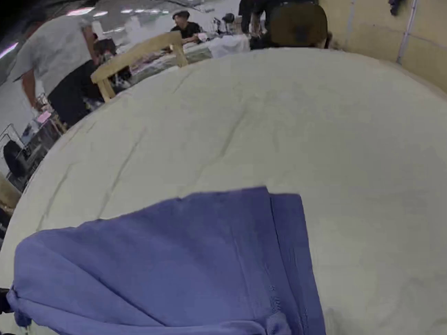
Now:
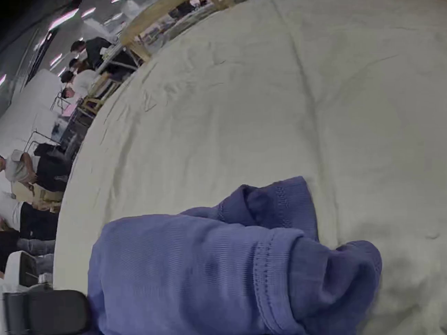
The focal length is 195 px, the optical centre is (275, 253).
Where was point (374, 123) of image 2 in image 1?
[128, 187]
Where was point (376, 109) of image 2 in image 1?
[134, 178]
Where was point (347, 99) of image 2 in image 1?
[128, 174]
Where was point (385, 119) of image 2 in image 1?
[133, 183]
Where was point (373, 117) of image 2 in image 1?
[129, 183]
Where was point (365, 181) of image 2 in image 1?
[109, 216]
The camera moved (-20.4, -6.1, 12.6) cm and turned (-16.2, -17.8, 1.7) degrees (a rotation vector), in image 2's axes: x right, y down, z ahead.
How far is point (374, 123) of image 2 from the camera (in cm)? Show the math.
Match in image 1: (128, 187)
Lens distortion: too large to triangulate
Depth: about 10.2 cm
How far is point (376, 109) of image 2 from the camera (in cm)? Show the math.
Match in image 1: (134, 178)
Lens distortion: too large to triangulate
Depth: about 10.2 cm
